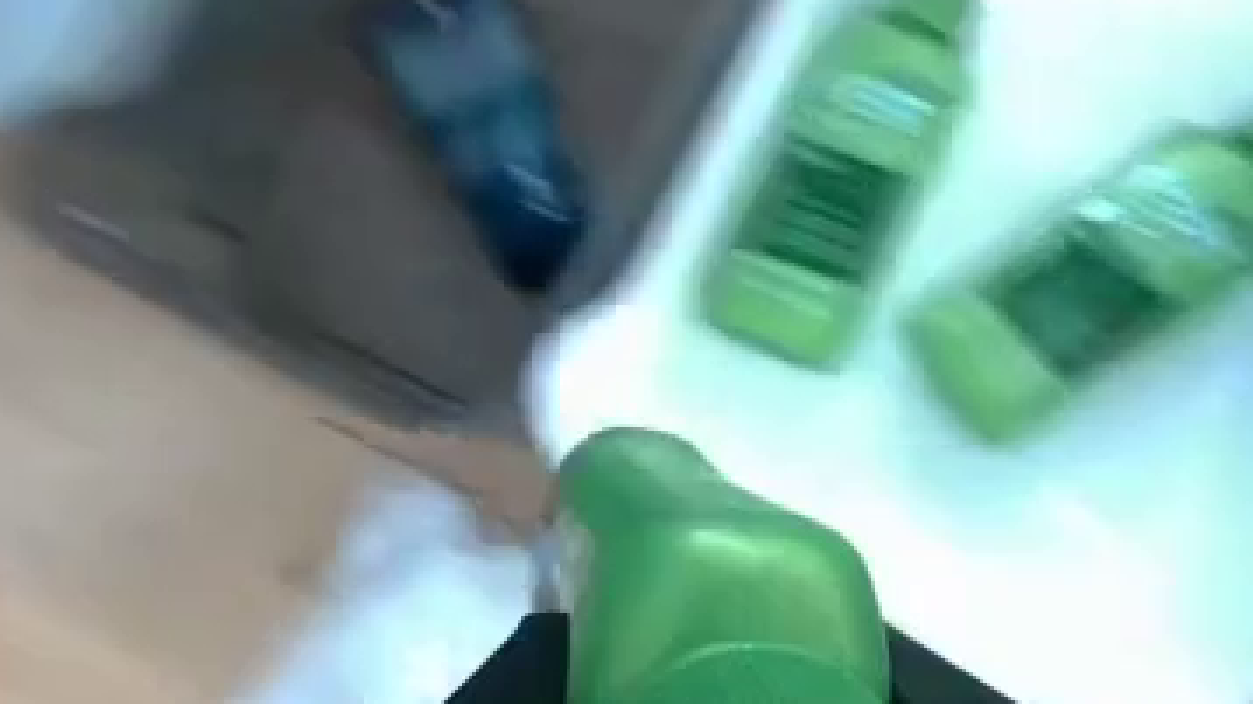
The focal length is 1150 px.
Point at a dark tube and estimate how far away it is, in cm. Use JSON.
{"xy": [477, 113], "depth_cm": 29.2}
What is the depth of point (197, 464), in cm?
32.8
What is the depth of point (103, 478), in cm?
33.4
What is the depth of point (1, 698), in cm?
33.2
